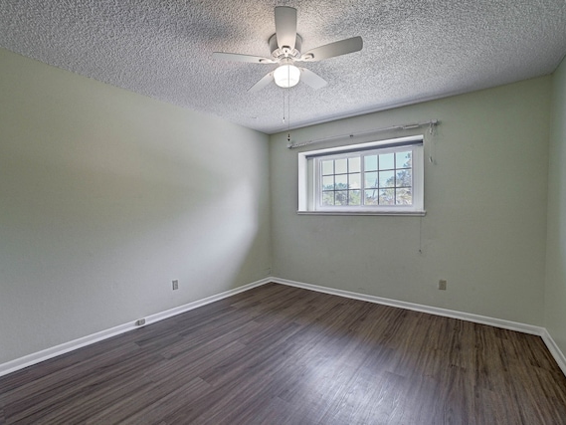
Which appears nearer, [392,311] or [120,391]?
[120,391]

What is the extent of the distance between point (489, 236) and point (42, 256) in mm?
4171

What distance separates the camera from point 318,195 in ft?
13.8

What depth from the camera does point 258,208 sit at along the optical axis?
423cm

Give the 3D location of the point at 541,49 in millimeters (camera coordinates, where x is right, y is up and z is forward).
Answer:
(1966, 1246, 2129)

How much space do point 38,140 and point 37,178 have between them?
309 mm

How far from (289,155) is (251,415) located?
134 inches

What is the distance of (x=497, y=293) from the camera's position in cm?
280

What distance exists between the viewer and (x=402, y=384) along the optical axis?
6.23 ft

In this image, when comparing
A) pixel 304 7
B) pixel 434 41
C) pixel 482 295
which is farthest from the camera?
pixel 482 295

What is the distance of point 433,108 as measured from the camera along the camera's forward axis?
3.11m

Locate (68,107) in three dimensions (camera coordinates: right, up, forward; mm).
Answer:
(-1890, 915, 2201)

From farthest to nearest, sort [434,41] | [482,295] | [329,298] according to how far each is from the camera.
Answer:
1. [329,298]
2. [482,295]
3. [434,41]

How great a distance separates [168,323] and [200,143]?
2.16 m

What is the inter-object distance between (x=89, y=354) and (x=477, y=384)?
9.92ft

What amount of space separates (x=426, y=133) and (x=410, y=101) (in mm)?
421

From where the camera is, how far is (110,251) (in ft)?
8.13

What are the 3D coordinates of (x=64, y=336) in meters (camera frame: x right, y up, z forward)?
(-1.90, -1.08, 2.17)

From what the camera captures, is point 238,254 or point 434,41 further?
point 238,254

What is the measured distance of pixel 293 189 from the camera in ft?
13.7

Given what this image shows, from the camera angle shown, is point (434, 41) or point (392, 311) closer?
point (434, 41)

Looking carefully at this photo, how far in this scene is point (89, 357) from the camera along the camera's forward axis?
83.3 inches

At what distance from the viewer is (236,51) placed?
203 cm
